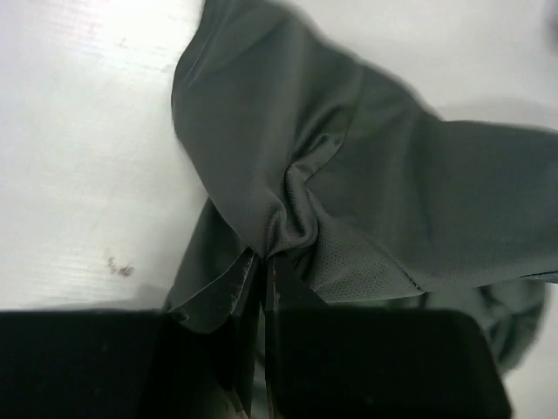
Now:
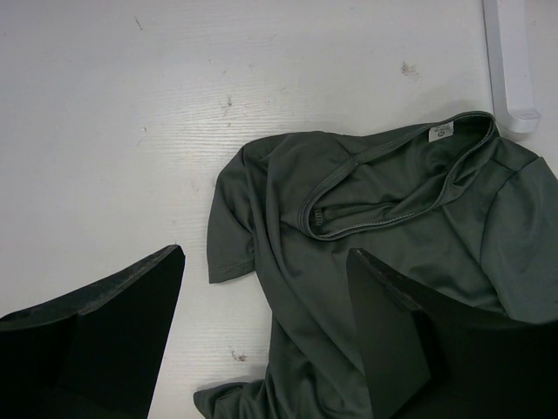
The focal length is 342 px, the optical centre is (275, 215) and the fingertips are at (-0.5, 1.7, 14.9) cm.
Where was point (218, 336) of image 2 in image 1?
[91, 228]
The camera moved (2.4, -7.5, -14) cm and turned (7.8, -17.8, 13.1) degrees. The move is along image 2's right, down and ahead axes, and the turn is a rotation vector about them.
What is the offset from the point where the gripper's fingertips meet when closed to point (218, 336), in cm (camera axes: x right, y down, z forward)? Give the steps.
In image 1: (91, 228)
Lens distortion: small
Corrected for the turn = (91, 228) rotated by (-7.8, 17.8, -13.1) degrees = (221, 298)
Shift in y = 298 - 336 = -38 px
Pixels from centre = 298 - 215 = 83 px
Depth = (focal length × move down - pixels from centre × move ahead) / shift = (342 × (-7.5) - 83 × (-14)) / (-38) = (-2565 - (-1162)) / (-38) = -1403 / (-38) = 36.9 cm
Right of the camera = (x - centre x) × depth / focal length = (218 - 275) × 36.9 / 342 = -6.1 cm
Down from the camera = (y - centre y) × depth / focal length = (336 - 215) × 36.9 / 342 = 13.1 cm
From the fingertips = (right, down, depth) - fingertips = (-6.1, 13.1, 36.9) - (-0.5, 1.7, 14.9) = (-5.6, 11.4, 22.0) cm
Between the fingers? no
